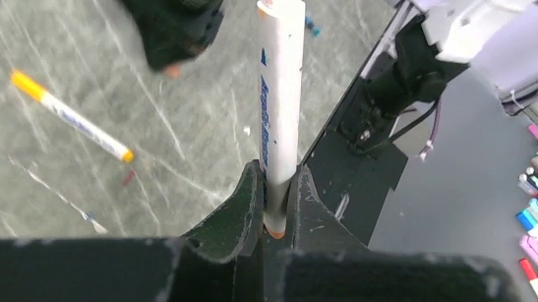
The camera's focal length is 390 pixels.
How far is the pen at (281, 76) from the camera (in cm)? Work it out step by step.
Physical size ~ 1.2 cm
Edges: (260, 76), (301, 76)
Apparent size = 301 - 260 = 41 px
Distance from the camera = focal length * physical size / apparent size = 390 * 1.2 / 41 = 11.4 cm
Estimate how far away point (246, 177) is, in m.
0.124
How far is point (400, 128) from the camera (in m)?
0.571
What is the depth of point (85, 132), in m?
0.350
